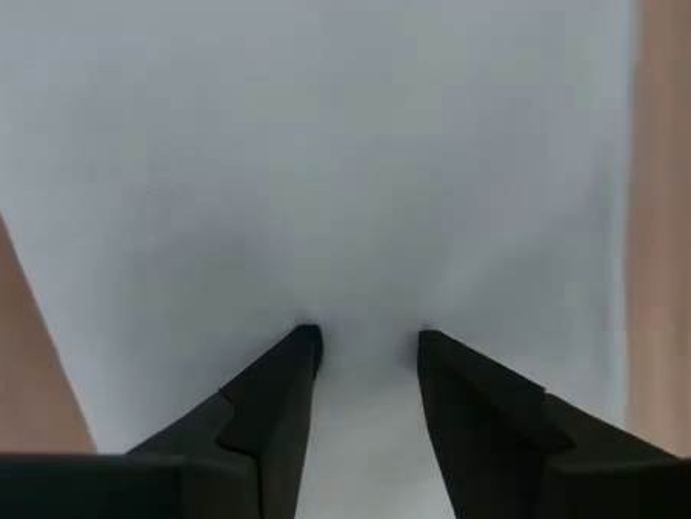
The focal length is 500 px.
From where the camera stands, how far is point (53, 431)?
0.105 m

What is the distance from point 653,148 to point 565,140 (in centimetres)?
2.0

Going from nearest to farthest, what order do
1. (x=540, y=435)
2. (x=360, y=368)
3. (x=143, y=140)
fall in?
(x=540, y=435) → (x=143, y=140) → (x=360, y=368)

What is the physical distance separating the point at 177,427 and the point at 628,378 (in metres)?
0.110

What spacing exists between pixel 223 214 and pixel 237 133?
0.016 meters

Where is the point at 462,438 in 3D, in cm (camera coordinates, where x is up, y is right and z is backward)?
(-3.0, 1.9, -8.3)

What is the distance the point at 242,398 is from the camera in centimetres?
7.2

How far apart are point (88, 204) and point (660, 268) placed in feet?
0.415

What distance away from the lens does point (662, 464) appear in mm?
42

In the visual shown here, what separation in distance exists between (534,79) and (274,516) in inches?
3.69

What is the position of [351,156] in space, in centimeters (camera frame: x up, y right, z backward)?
(2.1, 0.1, -10.2)

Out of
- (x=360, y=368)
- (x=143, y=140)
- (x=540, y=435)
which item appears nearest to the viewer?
(x=540, y=435)

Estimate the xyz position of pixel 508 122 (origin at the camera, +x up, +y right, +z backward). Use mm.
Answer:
(28, 34, -105)

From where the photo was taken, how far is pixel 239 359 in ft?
0.355

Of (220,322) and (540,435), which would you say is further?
(220,322)

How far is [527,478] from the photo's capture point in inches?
2.48

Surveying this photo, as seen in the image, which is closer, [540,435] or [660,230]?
[540,435]

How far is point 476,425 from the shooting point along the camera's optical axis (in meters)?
0.077

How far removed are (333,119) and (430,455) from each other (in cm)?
8.2

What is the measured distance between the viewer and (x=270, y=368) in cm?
8.4

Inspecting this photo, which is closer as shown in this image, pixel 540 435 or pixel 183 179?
pixel 540 435

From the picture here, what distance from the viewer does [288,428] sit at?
0.231 feet

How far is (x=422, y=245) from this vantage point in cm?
10.9
